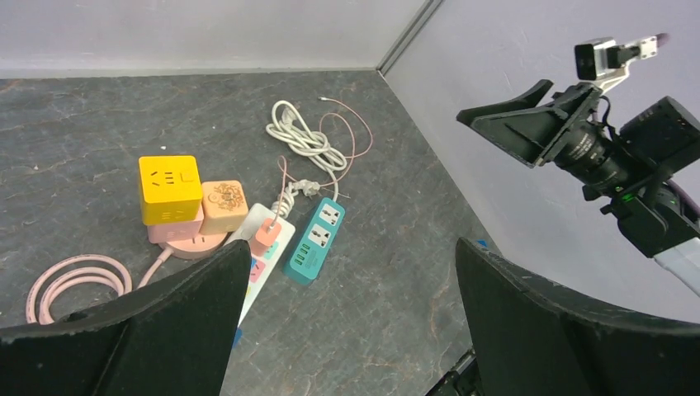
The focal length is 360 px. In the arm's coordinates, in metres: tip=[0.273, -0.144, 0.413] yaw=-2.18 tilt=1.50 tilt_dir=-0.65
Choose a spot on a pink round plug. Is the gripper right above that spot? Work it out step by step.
Pink round plug: pixel (196, 247)
Going straight down, the gripper lands at: (197, 377)
Offset right in the image ~ -0.042 m
Offset up in the image ~ 0.156 m
Image right, in the arm's axes = (cos(yaw), sin(yaw)) = (cos(-2.18), sin(-2.18)) = (-0.572, -0.820)
Image up, in the arm's axes = (-sin(yaw), cos(yaw)) = (0.820, -0.572)
Move = offset right * image right + offset up * image up = -0.042 * (-0.572, -0.820) + 0.156 * (0.820, -0.572) = (0.152, -0.055) m
New position = tip + move = (0.273, -0.144) + (0.152, -0.055) = (0.425, -0.199) m
Length of the move = sqrt(0.152**2 + (-0.055)**2) = 0.162 m
Lined up (within 0.02 m)? 0.162 >= 0.02, so no
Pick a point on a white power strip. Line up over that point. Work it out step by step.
White power strip: pixel (258, 214)
Going straight down, the gripper lands at: (197, 377)
Offset right in the image ~ 0.034 m
Offset up in the image ~ 0.233 m
Image right, in the arm's axes = (cos(yaw), sin(yaw)) = (cos(-2.18), sin(-2.18)) = (-0.572, -0.820)
Image up, in the arm's axes = (-sin(yaw), cos(yaw)) = (0.820, -0.572)
Move = offset right * image right + offset up * image up = 0.034 * (-0.572, -0.820) + 0.233 * (0.820, -0.572) = (0.172, -0.161) m
New position = tip + move = (0.273, -0.144) + (0.172, -0.161) = (0.445, -0.305) m
Length of the move = sqrt(0.172**2 + (-0.161)**2) = 0.236 m
Lined up to begin with (within 0.02 m)? 0.236 >= 0.02, so no
